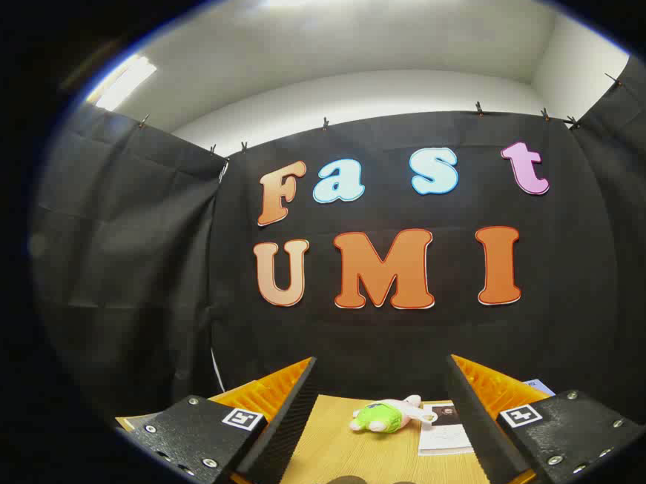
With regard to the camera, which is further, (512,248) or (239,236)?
(239,236)

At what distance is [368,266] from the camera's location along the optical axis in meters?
0.83

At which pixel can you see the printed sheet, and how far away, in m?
[443,431], 0.332 m

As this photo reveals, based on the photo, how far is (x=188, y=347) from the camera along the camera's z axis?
879mm

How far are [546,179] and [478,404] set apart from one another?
3.425 ft

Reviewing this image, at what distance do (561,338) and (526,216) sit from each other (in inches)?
21.00

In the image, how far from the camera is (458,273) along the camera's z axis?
69.6cm

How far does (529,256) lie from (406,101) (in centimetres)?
132.6

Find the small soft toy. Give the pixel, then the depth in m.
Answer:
(387, 416), 0.397 m

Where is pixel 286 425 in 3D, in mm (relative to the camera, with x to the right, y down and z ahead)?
(-23, 88, 75)

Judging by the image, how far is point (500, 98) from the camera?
109.2 centimetres

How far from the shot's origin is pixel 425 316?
2.303ft

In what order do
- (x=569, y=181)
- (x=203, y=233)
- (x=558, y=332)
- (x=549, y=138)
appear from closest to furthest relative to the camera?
(x=558, y=332)
(x=569, y=181)
(x=549, y=138)
(x=203, y=233)

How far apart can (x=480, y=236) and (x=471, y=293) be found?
22.9 cm

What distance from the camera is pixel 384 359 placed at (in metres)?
0.71

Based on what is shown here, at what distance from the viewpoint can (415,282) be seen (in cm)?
74.6

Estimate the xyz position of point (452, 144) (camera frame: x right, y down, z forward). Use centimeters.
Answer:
(50.8, -48.7, 84.2)

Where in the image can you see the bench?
(377, 456)

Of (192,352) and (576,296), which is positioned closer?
(576,296)

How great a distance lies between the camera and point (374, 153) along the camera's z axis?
3.217ft
